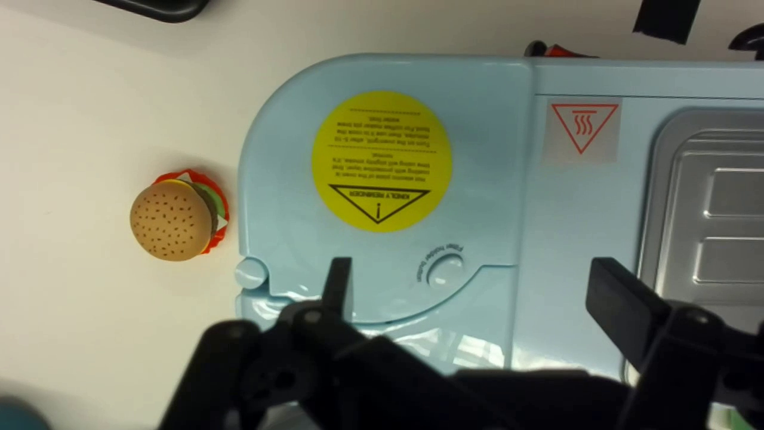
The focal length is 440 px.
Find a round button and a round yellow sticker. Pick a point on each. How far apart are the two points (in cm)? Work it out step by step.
Round button: at (446, 269), depth: about 21.3 cm
Round yellow sticker: at (380, 148), depth: about 20.2 cm
Gap in the image plane: about 6.6 cm
Depth gap = 21.3 - 20.2 = 1.1 cm
Distance = sqrt(gap in the image plane^2 + depth gap^2) = sqrt(6.6^2 + 1.1^2) = 6.7 cm
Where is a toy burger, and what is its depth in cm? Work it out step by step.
Position in the image: (179, 211)
Edge pixels: (143, 248), (217, 185)
Size in the image = sqrt((217 - 143)^2 + (248 - 185)^2) = 97 px
Physical size: about 8.2 cm
Distance from the camera = focal length * physical size / size in the image = 440 * 8.2 / 97 = 37.2 cm
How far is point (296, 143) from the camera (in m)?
0.202
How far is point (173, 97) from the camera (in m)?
0.399
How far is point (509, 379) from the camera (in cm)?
9.5
